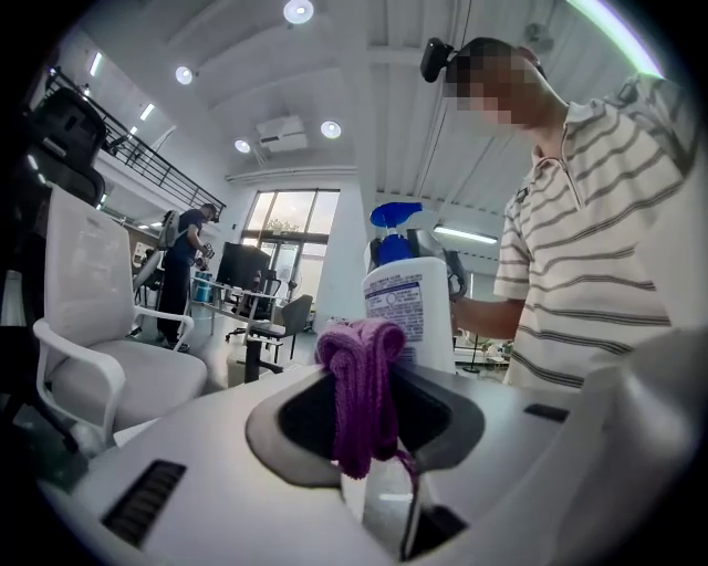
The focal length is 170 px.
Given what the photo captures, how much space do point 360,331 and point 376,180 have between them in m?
2.547

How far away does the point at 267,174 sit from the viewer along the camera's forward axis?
466.1 centimetres

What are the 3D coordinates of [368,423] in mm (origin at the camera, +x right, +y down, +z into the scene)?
(7, 77, 75)

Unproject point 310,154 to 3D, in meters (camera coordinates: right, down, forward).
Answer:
(-1.528, -4.233, 4.619)

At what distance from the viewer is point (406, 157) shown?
1.718m

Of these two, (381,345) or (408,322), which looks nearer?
(381,345)

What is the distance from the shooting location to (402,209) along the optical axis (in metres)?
0.144

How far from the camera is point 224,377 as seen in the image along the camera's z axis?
110.2 cm

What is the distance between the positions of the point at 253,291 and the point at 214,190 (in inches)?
227.91

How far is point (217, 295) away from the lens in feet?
5.835

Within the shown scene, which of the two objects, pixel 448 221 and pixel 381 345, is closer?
pixel 381 345

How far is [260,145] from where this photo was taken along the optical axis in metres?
4.060

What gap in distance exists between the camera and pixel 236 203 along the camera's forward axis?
4965mm

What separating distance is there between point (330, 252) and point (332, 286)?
948mm

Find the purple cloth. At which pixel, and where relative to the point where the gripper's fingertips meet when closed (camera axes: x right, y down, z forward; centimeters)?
(362, 387), offset (-0.5, 0.1, -3.2)

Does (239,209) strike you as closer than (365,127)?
No

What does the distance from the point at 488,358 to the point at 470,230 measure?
2709 millimetres

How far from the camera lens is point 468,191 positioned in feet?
6.660

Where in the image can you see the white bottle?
[406, 312]
